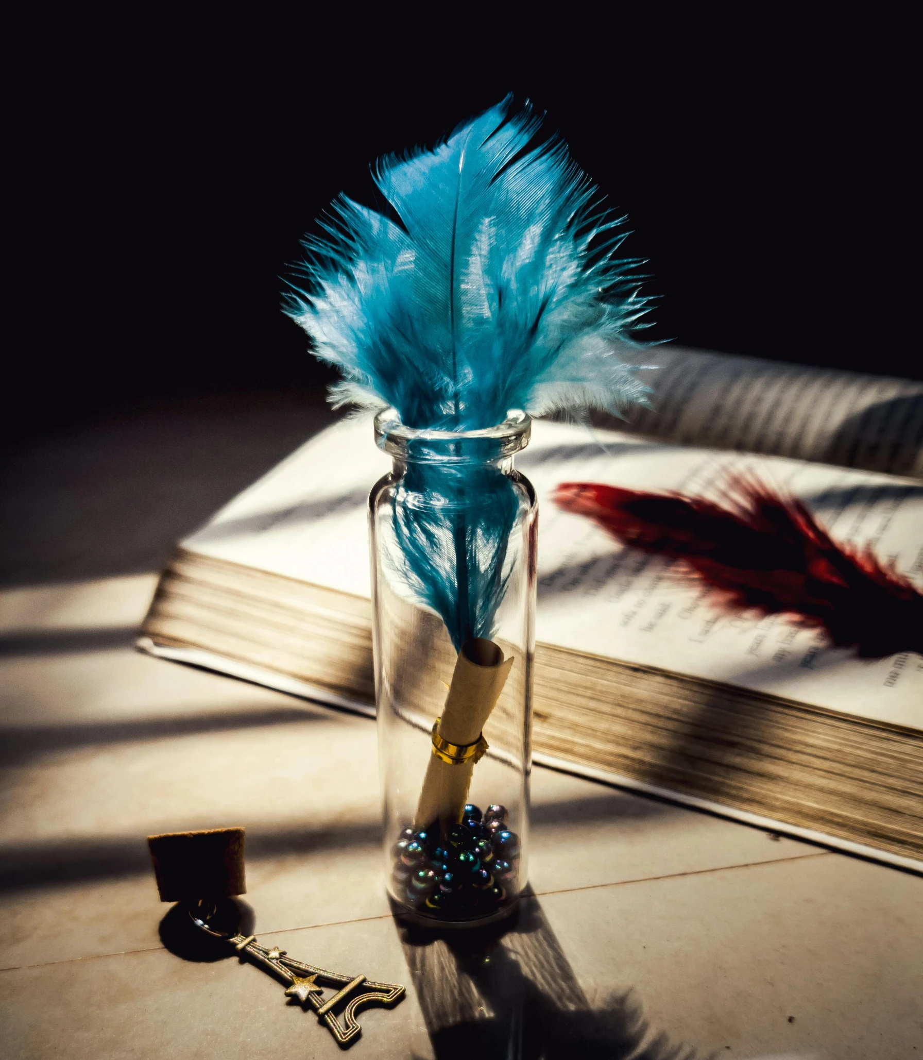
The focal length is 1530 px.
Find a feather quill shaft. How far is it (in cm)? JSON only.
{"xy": [473, 326], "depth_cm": 21.5}
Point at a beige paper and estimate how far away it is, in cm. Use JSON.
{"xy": [461, 728], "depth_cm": 22.6}
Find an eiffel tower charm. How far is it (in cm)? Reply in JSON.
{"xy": [304, 978], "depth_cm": 22.1}
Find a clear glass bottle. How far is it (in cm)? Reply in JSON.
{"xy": [454, 668], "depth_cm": 23.3}
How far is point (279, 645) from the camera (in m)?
0.292
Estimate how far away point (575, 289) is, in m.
0.219
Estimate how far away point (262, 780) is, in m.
0.261
